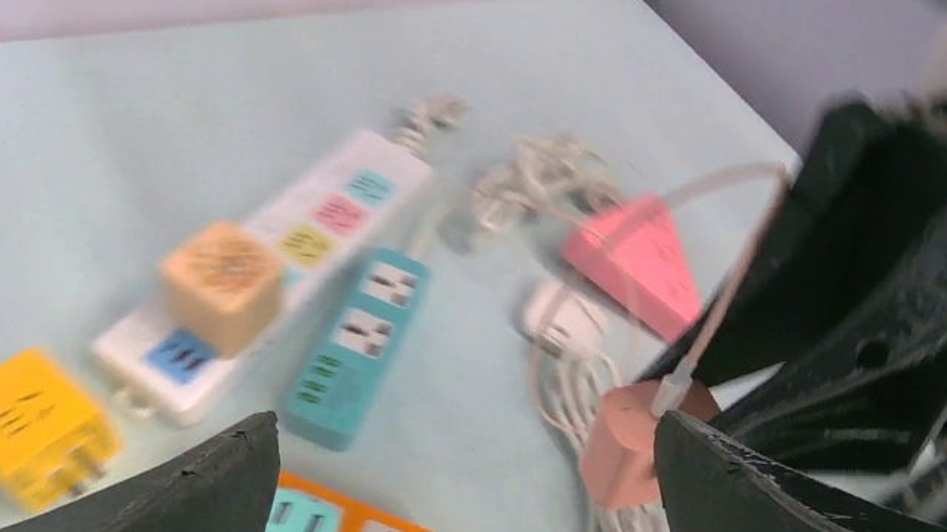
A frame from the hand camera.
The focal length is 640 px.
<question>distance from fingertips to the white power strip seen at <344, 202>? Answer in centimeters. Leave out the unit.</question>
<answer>40.6</answer>
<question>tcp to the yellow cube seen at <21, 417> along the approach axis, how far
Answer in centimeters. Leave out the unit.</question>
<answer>11.1</answer>
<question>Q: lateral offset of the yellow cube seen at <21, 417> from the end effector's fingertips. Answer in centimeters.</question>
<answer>24.1 to the left</answer>
